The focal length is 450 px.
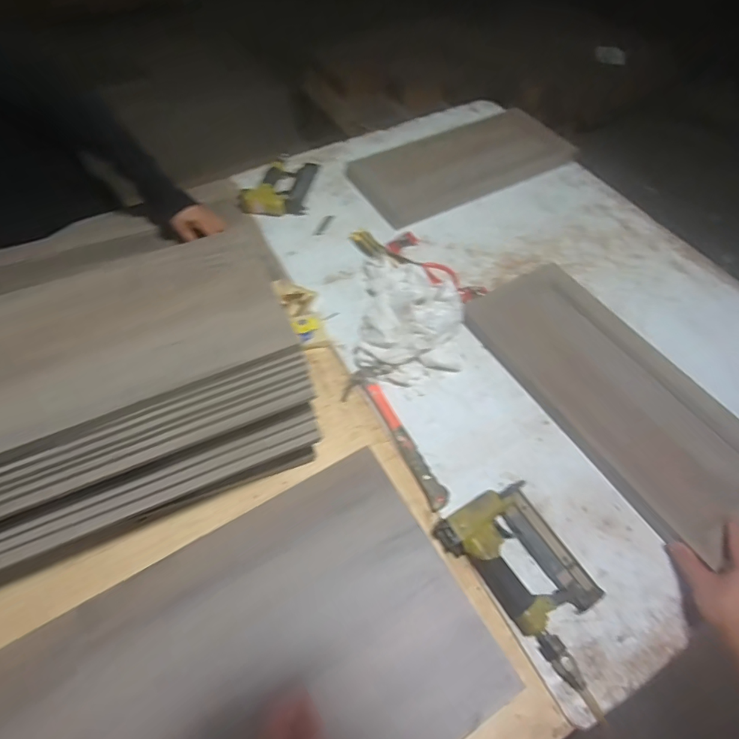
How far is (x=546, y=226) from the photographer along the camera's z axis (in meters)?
1.06

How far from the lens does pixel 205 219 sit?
38.03 inches

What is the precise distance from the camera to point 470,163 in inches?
44.05

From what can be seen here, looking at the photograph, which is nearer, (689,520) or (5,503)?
(5,503)

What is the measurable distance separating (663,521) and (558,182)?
34.59 inches

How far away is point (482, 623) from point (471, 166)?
39.05 inches

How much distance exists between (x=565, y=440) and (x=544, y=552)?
7.77 inches

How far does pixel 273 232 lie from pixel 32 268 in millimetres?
503

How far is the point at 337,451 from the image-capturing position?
72.5 centimetres

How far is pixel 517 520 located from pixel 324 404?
352 mm

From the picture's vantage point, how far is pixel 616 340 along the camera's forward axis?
0.83 m

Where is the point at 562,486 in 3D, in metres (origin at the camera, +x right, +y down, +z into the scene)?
(0.297, 0.181, 0.699)

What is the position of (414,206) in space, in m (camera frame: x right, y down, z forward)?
(0.110, -0.400, 1.114)

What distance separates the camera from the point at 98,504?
23.05 inches

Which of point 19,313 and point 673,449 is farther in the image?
point 673,449

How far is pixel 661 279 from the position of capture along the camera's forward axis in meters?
0.98

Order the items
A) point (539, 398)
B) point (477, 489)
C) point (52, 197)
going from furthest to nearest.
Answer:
1. point (52, 197)
2. point (539, 398)
3. point (477, 489)

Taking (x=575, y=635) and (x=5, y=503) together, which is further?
(x=575, y=635)

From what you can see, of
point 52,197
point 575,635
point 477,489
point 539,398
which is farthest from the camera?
point 52,197

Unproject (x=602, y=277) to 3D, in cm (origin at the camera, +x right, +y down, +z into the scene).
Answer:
(50.7, -20.0, 98.7)

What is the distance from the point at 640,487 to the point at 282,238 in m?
0.86

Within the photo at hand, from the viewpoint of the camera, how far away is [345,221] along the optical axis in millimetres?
1070

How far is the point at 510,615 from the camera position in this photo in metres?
0.60
